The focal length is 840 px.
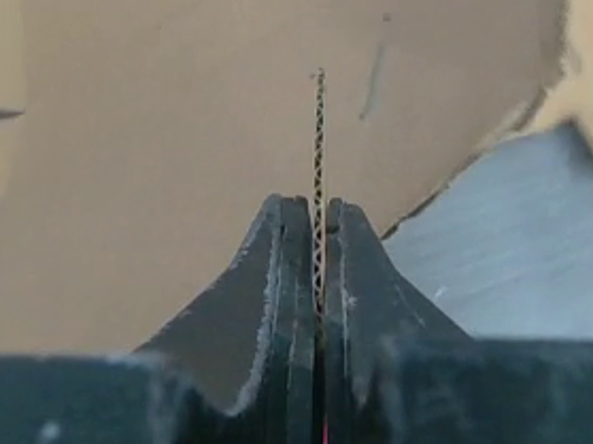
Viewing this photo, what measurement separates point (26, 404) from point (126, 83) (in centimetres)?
48.1

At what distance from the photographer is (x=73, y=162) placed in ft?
1.628

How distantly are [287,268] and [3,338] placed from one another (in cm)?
38.7

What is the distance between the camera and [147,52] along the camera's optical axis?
0.497 metres

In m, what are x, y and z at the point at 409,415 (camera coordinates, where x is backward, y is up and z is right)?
(-0.035, -0.008, 0.005)

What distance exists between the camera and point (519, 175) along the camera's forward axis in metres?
0.540

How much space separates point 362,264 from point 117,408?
0.256 feet

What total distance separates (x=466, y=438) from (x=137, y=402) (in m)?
0.013

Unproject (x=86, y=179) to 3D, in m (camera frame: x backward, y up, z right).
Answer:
(-0.490, 0.026, -0.122)

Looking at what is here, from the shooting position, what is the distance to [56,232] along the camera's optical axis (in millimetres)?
482

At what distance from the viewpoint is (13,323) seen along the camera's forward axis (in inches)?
18.20

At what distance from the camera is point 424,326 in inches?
3.58

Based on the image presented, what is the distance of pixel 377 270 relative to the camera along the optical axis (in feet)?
0.355

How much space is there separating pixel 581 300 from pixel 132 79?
1.016ft

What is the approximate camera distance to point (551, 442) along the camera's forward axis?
0.033 meters

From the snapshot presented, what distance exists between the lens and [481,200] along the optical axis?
53.3cm

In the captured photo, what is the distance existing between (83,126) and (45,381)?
485 mm

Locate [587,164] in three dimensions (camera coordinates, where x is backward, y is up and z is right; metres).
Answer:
(-0.546, 0.038, 0.194)
